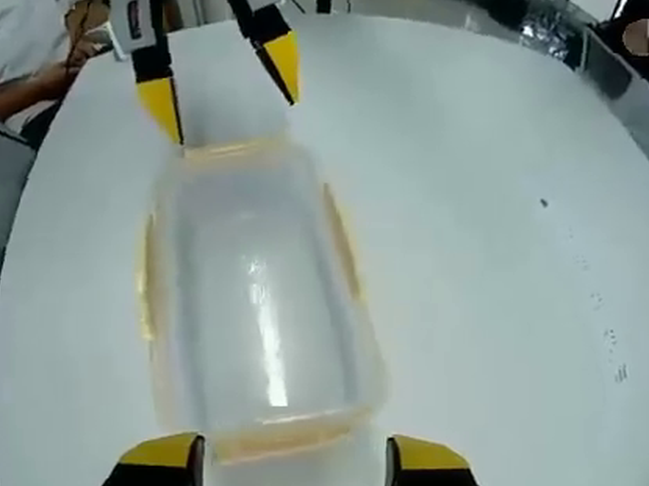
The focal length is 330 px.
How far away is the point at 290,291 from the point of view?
23.4 centimetres

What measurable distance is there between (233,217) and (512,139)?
14.18 inches

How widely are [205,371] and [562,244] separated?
1.183ft

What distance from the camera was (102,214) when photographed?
25.6 cm

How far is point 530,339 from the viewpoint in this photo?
9.08 inches

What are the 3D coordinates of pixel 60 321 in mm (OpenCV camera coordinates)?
(-215, 59, 200)

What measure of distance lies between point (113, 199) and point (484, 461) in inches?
15.19

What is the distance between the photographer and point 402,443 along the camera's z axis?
9.2cm

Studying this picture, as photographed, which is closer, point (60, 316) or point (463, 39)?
point (60, 316)

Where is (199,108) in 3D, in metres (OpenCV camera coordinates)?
(-0.139, -0.160, 0.340)

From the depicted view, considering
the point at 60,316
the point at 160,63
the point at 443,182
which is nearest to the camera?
the point at 160,63

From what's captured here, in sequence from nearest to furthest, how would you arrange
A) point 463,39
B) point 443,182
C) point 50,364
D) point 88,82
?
point 50,364 → point 443,182 → point 88,82 → point 463,39

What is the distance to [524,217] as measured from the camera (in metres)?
0.30

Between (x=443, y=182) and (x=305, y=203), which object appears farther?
(x=443, y=182)

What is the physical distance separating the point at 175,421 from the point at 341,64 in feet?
1.49

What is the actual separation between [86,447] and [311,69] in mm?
476

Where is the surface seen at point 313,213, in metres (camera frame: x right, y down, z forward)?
(-0.009, -0.025, 0.272)

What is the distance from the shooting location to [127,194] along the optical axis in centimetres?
26.9

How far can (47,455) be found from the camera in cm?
14.2

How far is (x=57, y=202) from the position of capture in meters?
0.26

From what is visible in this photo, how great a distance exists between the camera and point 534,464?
0.18 meters

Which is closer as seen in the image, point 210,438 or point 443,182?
point 210,438

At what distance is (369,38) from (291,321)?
19.41 inches
